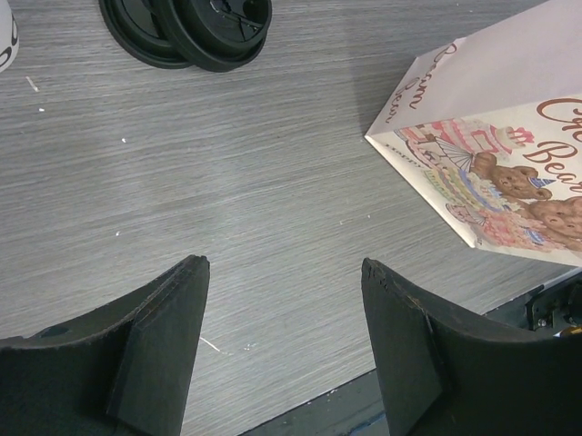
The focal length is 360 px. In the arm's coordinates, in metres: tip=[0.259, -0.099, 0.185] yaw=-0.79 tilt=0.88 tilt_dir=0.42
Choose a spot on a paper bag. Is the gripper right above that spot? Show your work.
Paper bag: pixel (479, 124)
Where the gripper would land: (206, 227)
Gap right in the image ~ 0.167 m
Gap up in the image ~ 0.078 m
Image right, in the arm's axes = (cos(yaw), sin(yaw)) = (cos(-0.79), sin(-0.79)) = (0.704, -0.710)
Image up, in the arm's axes = (-sin(yaw), cos(yaw)) = (0.710, 0.704)
Move = gap right * image right + gap up * image up = 0.167 * (0.704, -0.710) + 0.078 * (0.710, 0.704) = (0.173, -0.064) m
Target = tip + move = (0.259, -0.099) + (0.173, -0.064) = (0.432, -0.163) m
Length of the move = sqrt(0.173**2 + (-0.064)**2) = 0.184 m
Lined up (within 0.02 m)? 0.184 >= 0.02, so no
